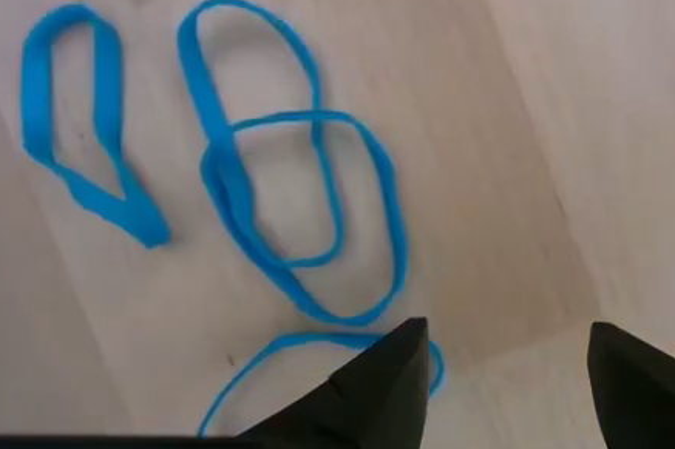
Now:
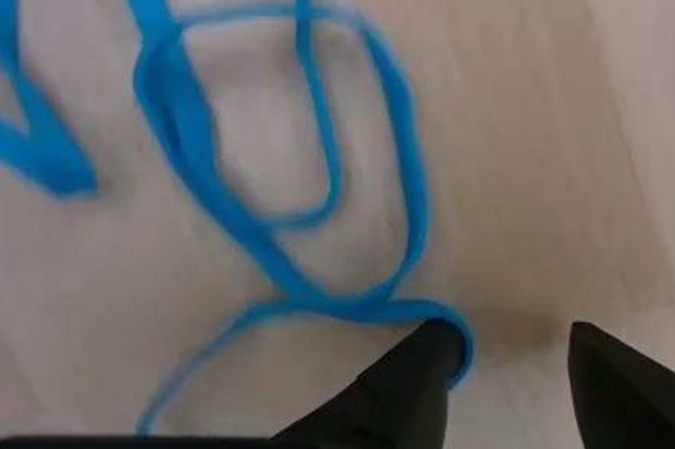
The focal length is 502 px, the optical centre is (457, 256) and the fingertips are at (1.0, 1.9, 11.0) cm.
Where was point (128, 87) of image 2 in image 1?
[196, 170]
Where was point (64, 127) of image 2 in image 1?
[150, 198]
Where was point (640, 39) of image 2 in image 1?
[564, 124]
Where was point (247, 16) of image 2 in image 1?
[278, 120]
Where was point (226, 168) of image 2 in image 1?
[261, 226]
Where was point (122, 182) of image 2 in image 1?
[189, 237]
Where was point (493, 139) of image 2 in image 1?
[456, 199]
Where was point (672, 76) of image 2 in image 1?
[591, 149]
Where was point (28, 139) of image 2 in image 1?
[126, 207]
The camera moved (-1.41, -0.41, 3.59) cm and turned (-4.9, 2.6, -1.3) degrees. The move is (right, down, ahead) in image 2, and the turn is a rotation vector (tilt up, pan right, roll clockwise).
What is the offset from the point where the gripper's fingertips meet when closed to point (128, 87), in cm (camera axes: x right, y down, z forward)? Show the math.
Same point in image 1: (196, 170)
Lens distortion: small
Corrected for the turn = (196, 170) rotated by (4.9, -2.6, 1.3) degrees = (163, 116)
Parallax in x = 163 - 128 = 35 px
Pixels from centre = 163 - 457 = -294 px
Depth = (focal length * move right - pixels from centre * move ahead) / parallax = (502 * (-1.41) - (-294) * 3.59) / 35 = (-707.82 - (-1055.46)) / 35 = 347.64 / 35 = 9.9 cm
Right of the camera = (x - centre x) * depth / focal length = (128 - 457) * 9.9 / 502 = -6.5 cm
Down from the camera = (y - centre y) * depth / focal length = (87 - 256) * 9.9 / 502 = -3.3 cm
Offset = (right, down, depth) - fingertips = (-6.5, -3.3, 9.9) - (1.0, 1.9, 11.0) = (-7.5, -5.2, -1.1) cm
If I closed now, would that point be between the fingertips? no
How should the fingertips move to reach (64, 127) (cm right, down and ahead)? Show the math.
Same point in image 1: (150, 198)
Lens distortion: small
Corrected for the turn = (150, 198) rotated by (4.9, -2.6, 1.3) degrees = (115, 144)
Parallax in x = 115 - 64 = 51 px
Pixels from centre = 115 - 457 = -342 px
Depth = (focal length * move right - pixels from centre * move ahead) / parallax = (502 * (-1.41) - (-342) * 3.59) / 51 = (-707.82 - (-1227.78)) / 51 = 519.96 / 51 = 10.2 cm
Right of the camera = (x - centre x) * depth / focal length = (64 - 457) * 10.2 / 502 = -8.0 cm
Down from the camera = (y - centre y) * depth / focal length = (127 - 256) * 10.2 / 502 = -2.6 cm
Offset = (right, down, depth) - fingertips = (-8.0, -2.6, 10.2) - (1.0, 1.9, 11.0) = (-9.0, -4.5, -0.8) cm
If I closed now, would that point be between the fingertips? no
